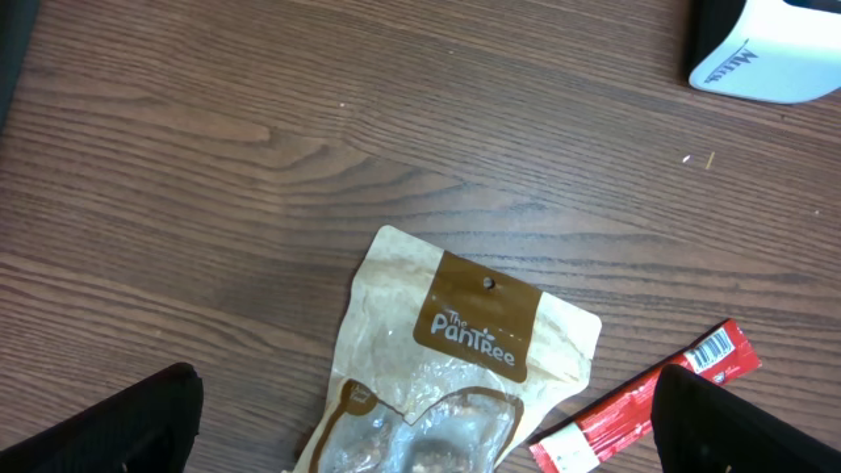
the red stick packet at [606, 427] horizontal side vs hand:
Right.
the tan Pantree snack bag at [465, 347] side relative to gripper (left/right):
Right.
end effector to the red stick packet at [606, 427] axial:
11.6 cm.
the red stick packet at [606, 427] offset above or below gripper aim (wrist camera):
Down 15.2 cm.
depth reading for the tan Pantree snack bag at [465, 347]:
24.6 cm.
